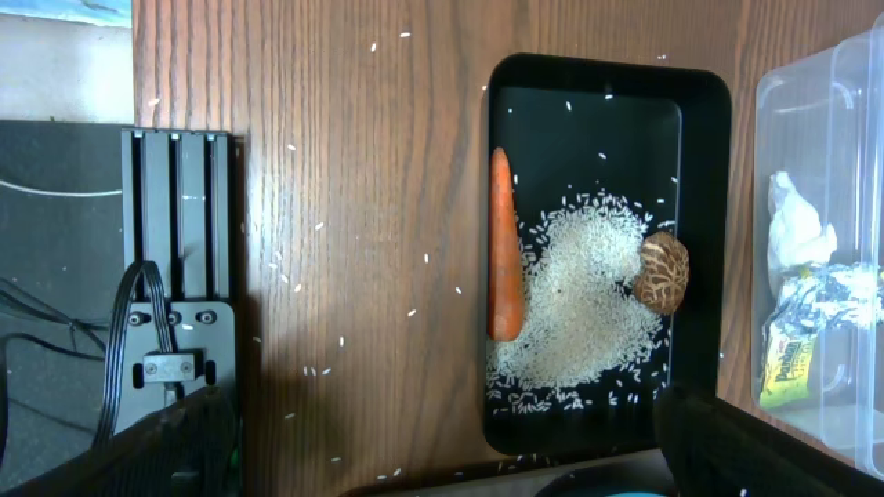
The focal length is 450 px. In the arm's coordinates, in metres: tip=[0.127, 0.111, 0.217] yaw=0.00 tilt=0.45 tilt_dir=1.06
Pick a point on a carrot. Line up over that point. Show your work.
Carrot: pixel (504, 257)
Spot straight below the gripper: (369, 275)
Offset right in the image ≈ 0.090 m
Offset up in the image ≈ 0.014 m
Image right, in the arm's axes = (cos(yaw), sin(yaw)) = (cos(0.00), sin(0.00)) = (1.000, 0.000)
Image up, in the arm's axes = (-sin(yaw), cos(yaw)) = (0.000, 1.000)
Move = offset right × image right + offset up × image up = 0.090 × (1.000, 0.000) + 0.014 × (0.000, 1.000) = (0.090, 0.014) m
Goal = tip + move = (0.127, 0.111) + (0.090, 0.014) = (0.217, 0.125) m
Distance to move = √(0.090² + 0.014²) = 0.091 m
Already lined up (within 0.02 m)? 0.091 ≥ 0.02, so no
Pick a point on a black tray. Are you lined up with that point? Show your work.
Black tray: pixel (658, 126)
Spot straight below the gripper: (369, 275)
Offset right in the image ≈ 0.225 m
Offset up in the image ≈ 0.116 m
Image right, in the arm's axes = (cos(yaw), sin(yaw)) = (cos(0.00), sin(0.00)) = (1.000, 0.000)
Image up, in the arm's axes = (-sin(yaw), cos(yaw)) = (0.000, 1.000)
Move = offset right × image right + offset up × image up = 0.225 × (1.000, 0.000) + 0.116 × (0.000, 1.000) = (0.225, 0.116) m
Goal = tip + move = (0.127, 0.111) + (0.225, 0.116) = (0.352, 0.227) m
Distance to move = √(0.225² + 0.116²) = 0.253 m
Lined up (within 0.02 m)? 0.253 ≥ 0.02, so no
